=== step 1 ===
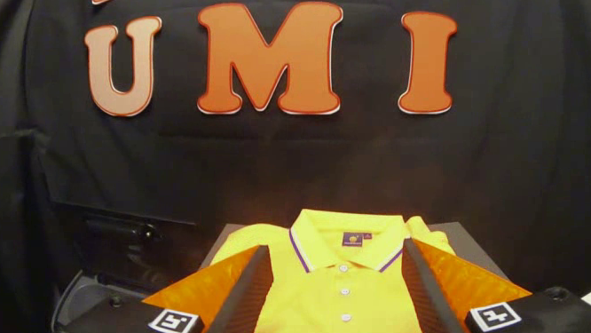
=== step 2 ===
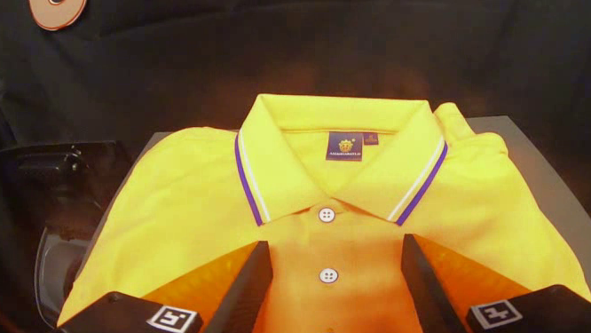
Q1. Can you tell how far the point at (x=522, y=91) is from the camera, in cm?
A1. 59.8

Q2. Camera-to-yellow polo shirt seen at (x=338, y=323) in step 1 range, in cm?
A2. 24.0

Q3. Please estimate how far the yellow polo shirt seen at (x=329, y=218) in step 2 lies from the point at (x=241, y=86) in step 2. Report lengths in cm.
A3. 52.4

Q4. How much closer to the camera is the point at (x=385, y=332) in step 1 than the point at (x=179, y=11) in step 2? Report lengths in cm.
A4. 26.9

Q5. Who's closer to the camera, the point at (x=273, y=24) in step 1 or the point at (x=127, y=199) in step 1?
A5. point at (x=273, y=24) in step 1

